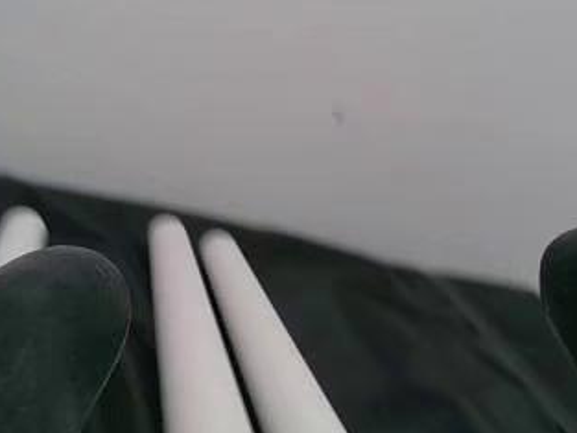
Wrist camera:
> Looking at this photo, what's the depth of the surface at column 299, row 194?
62.3 cm.
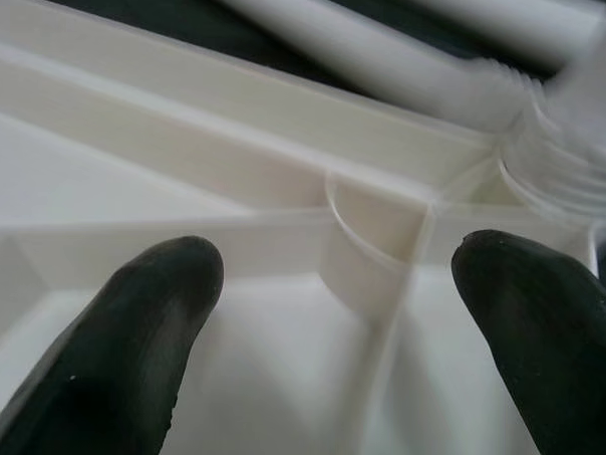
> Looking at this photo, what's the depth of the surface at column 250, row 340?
14.5 cm.
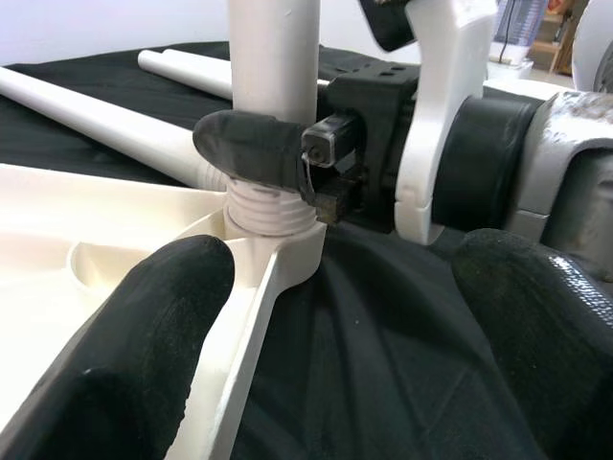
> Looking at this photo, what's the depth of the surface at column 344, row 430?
15.9 cm.
